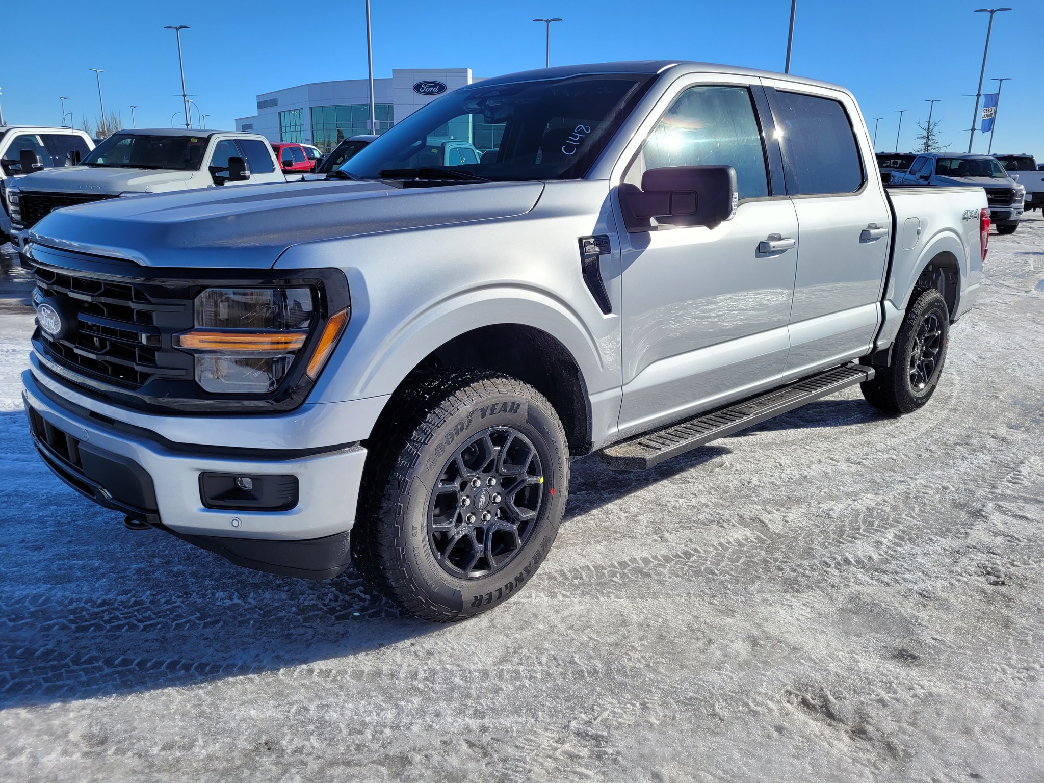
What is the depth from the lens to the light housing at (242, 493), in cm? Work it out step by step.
Opposite edges: (200, 489), (298, 493)
True span parallel to the image plane ≈ 26.6 cm
Span in pixels = √((298 − 200)² + (493 − 489)²) = 98 px
Focal length ≈ 780 px
Depth = focal length × true span / span in pixels = 780 × 26.6 / 98 = 211.7 cm
